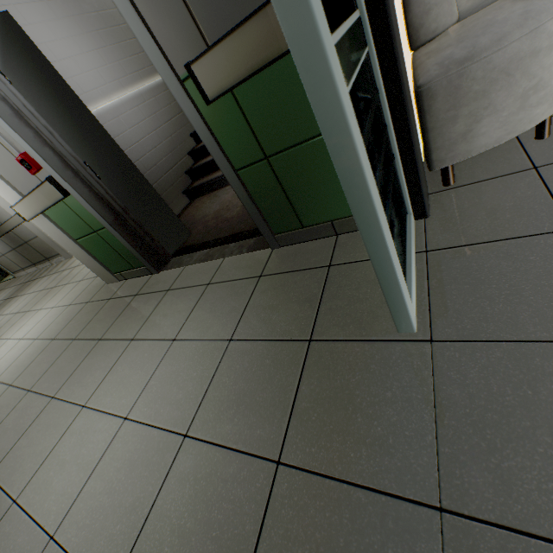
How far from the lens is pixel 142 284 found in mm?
2803

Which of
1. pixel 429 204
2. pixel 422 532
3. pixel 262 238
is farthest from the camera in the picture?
pixel 262 238

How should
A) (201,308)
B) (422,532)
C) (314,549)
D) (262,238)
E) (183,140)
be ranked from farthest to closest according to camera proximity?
1. (183,140)
2. (262,238)
3. (201,308)
4. (314,549)
5. (422,532)

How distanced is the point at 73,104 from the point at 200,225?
1.48m

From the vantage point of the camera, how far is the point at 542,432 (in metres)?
0.72

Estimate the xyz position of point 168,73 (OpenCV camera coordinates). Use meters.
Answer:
(-0.53, -1.00, 1.36)

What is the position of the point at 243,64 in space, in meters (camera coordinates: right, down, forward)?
(-0.15, -0.93, 1.22)

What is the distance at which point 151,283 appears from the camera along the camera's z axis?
2697 millimetres

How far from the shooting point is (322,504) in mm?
835

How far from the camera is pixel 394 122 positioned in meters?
1.22

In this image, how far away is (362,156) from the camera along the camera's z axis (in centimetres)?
67

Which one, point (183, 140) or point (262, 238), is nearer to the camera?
point (262, 238)

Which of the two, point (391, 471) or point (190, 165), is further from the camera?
point (190, 165)

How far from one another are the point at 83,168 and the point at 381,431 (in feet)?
9.10

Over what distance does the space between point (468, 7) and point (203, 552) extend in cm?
307

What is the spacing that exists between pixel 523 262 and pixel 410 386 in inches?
26.2

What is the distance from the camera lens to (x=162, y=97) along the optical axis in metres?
4.10

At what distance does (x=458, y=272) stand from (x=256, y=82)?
125 cm

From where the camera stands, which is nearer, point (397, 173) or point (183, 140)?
point (397, 173)

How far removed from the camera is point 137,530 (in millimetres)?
1047

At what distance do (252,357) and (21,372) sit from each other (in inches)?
108

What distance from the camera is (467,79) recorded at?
48.4 inches

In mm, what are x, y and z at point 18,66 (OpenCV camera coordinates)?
(-1891, -1536, 2027)
